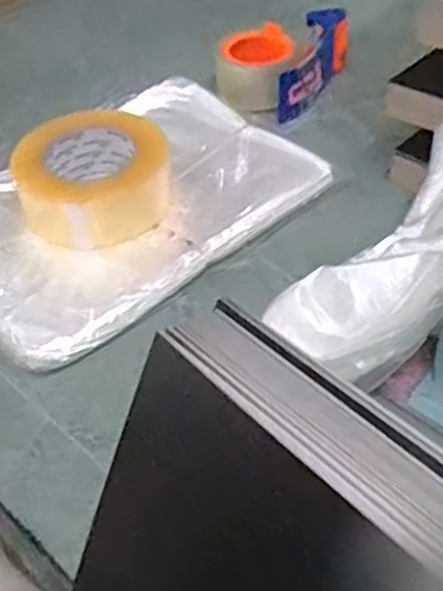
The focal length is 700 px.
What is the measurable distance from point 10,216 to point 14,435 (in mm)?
232

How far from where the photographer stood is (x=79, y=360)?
53.2 cm

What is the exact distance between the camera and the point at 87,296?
1.848 feet

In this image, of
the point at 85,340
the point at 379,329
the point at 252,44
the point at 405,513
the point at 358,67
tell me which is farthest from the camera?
the point at 358,67

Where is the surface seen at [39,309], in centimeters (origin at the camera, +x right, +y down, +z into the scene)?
(-14.4, 1.1, 54.9)

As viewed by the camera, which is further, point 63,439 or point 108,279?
point 108,279

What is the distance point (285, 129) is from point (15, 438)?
1.475 feet

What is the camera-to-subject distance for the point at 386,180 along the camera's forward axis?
67.4 centimetres

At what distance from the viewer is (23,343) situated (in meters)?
0.53

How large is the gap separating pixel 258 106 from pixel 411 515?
2.003 feet

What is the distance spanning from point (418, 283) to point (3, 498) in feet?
1.00

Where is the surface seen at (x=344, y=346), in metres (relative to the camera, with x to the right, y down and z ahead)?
(0.083, 0.034, 0.470)

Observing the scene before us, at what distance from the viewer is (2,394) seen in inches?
20.68

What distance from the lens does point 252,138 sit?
0.71 m

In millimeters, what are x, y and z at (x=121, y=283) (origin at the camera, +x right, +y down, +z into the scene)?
(-81, -10, 569)

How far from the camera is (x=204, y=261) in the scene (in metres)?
0.59

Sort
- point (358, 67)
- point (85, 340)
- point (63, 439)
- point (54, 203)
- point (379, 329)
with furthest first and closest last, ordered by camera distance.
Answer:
point (358, 67)
point (54, 203)
point (85, 340)
point (63, 439)
point (379, 329)

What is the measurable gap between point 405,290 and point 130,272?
0.24 metres

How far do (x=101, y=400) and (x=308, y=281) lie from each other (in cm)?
17.5

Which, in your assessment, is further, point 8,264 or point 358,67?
point 358,67

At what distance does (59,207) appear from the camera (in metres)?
0.59

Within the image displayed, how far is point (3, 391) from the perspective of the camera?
1.727 ft
